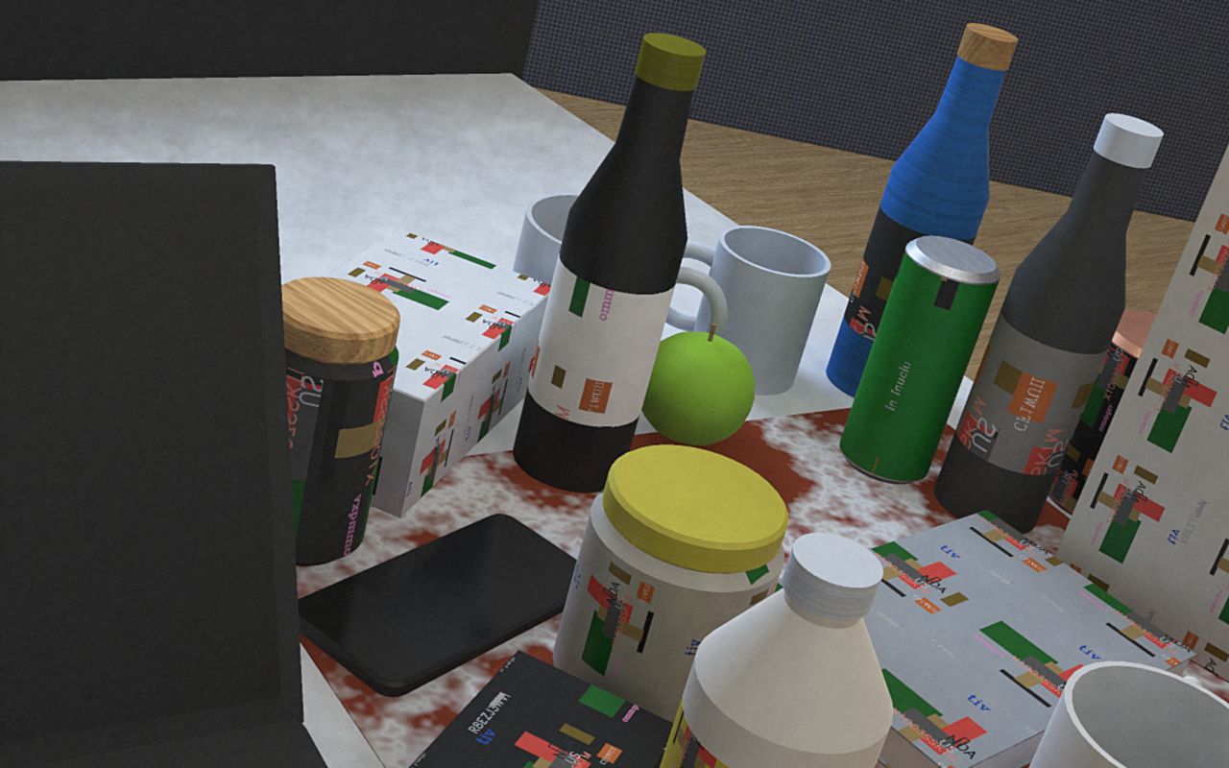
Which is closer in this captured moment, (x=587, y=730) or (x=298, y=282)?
(x=587, y=730)

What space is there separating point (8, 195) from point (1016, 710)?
473 mm

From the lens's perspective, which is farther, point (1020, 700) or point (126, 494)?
point (1020, 700)

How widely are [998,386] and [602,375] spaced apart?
0.221 m

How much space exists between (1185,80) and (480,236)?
2.665 meters

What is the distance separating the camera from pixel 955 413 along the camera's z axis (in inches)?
41.75

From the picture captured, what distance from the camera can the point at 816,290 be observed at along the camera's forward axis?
999 millimetres

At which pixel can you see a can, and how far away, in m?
[919, 358], 0.917 m

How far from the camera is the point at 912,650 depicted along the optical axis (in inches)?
30.62

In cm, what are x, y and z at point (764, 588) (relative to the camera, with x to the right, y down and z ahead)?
(6.1, 8.3, 68.7)

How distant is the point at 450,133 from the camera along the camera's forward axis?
1.288m

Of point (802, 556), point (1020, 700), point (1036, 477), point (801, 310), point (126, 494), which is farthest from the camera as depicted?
point (801, 310)

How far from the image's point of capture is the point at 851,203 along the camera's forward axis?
3190mm

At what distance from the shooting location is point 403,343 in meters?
0.826

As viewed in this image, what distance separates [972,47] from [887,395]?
0.670 feet

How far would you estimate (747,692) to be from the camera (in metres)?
0.542

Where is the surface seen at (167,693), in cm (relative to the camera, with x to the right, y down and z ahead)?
(-16.5, 11.4, 62.6)

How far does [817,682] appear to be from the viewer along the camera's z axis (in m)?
0.539
